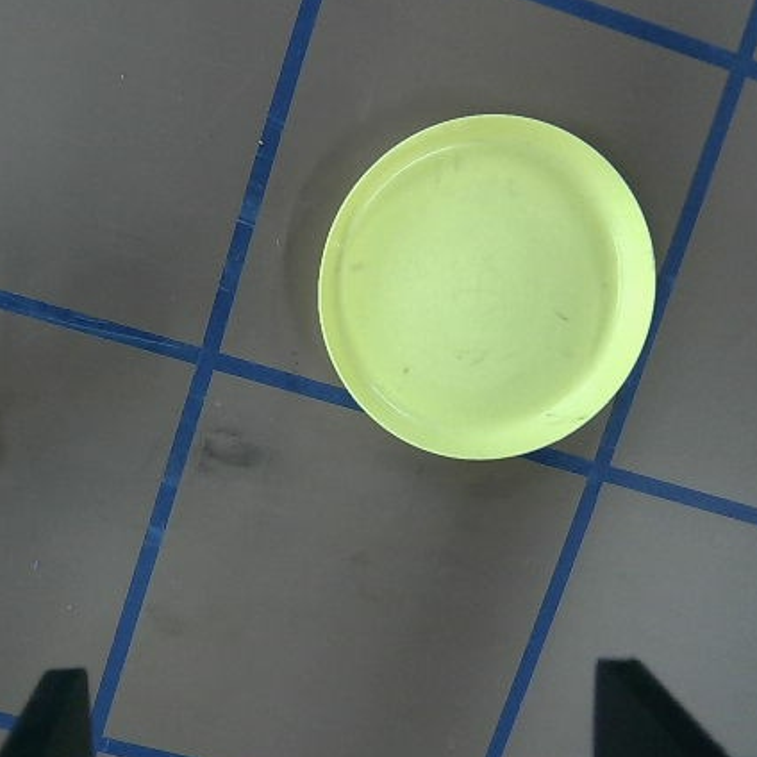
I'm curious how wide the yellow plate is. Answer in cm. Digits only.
18.4
